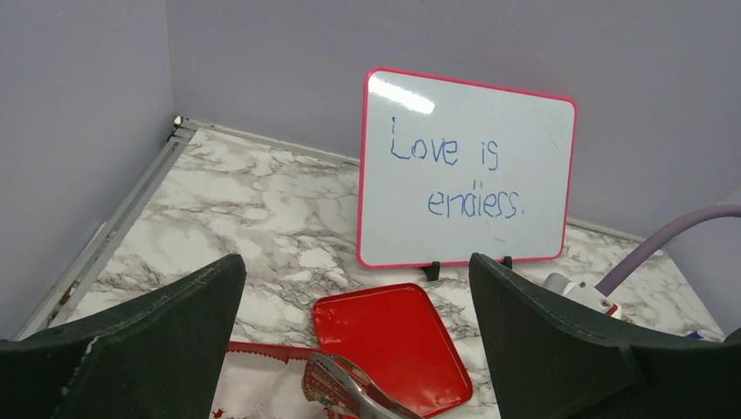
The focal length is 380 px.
Input: What is the forward (approach-axis) distance from the jaw tips to the red lid at (379,326)?
Output: 0.139 meters
Input: What left-right shift would put the TCP in line with the red lid at (379,326)?
Output: 0.016 meters to the right
